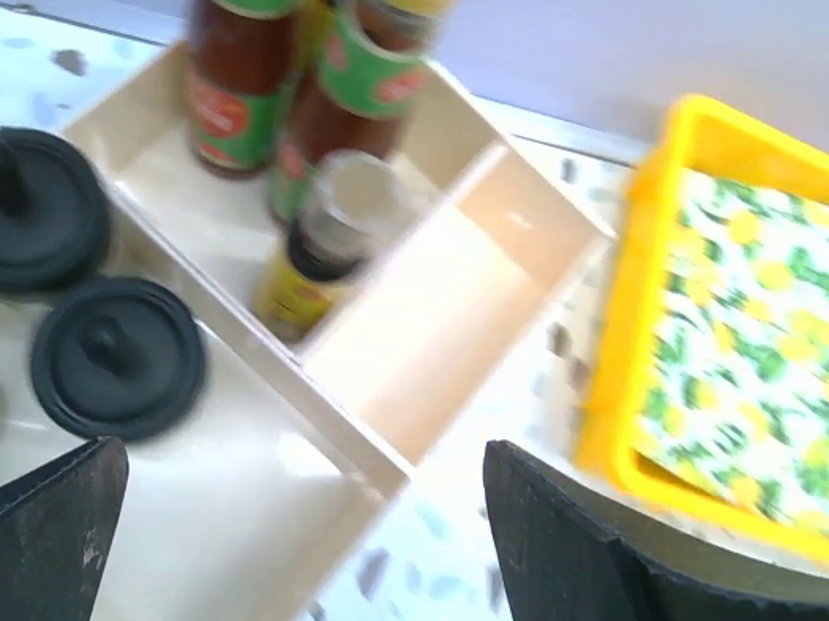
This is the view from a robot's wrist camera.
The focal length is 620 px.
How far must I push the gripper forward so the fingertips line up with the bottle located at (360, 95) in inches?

around 5.6 inches

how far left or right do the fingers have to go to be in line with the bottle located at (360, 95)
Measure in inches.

0.7 inches right

